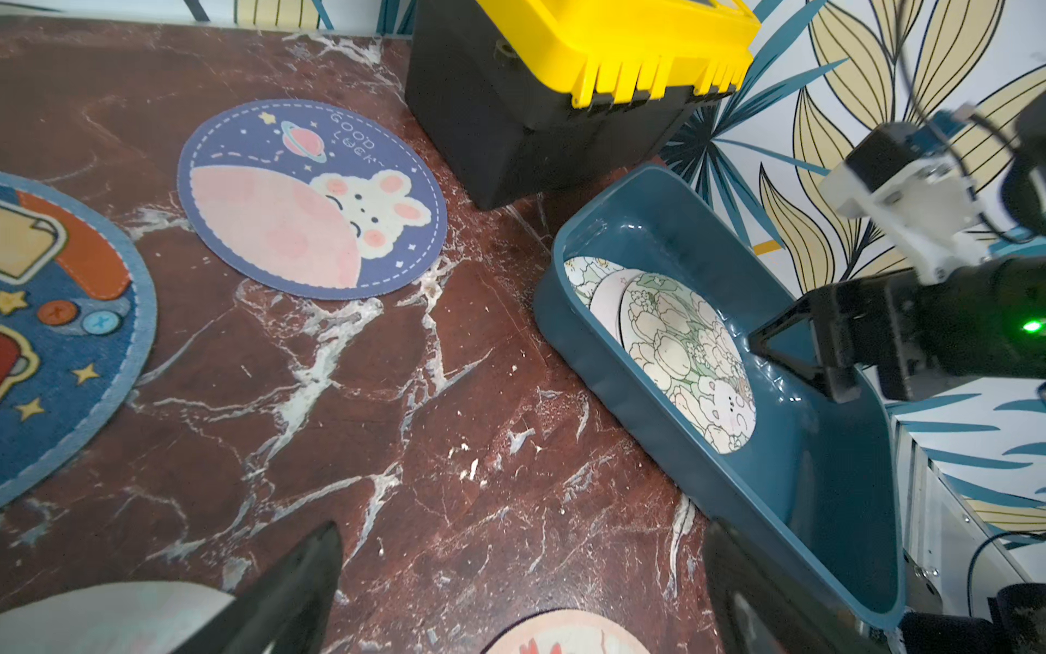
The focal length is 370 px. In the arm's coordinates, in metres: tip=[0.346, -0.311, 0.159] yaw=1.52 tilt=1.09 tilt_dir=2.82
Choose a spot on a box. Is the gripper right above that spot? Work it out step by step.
Box: at (622, 397)
Going straight down, the gripper lands at: (407, 551)
Offset right in the picture ~ 0.134 m
Offset up in the picture ~ 0.093 m
Picture right, in the arm's axes = (cos(yaw), sin(yaw)) = (cos(1.52), sin(1.52)) = (0.051, 0.999)
Picture up, in the arm's axes = (-sin(yaw), cos(yaw)) = (-0.999, 0.051)
Move = offset right * picture right + offset up * picture up = 0.134 * (0.051, 0.999) + 0.093 * (-0.999, 0.051) = (-0.086, 0.139) m
Target = tip + move = (0.346, -0.311) + (-0.086, 0.139) = (0.260, -0.172) m
Distance to move = sqrt((-0.086)**2 + 0.139**2) = 0.163 m
Lined up (within 0.02 m)? 0.163 >= 0.02, so no
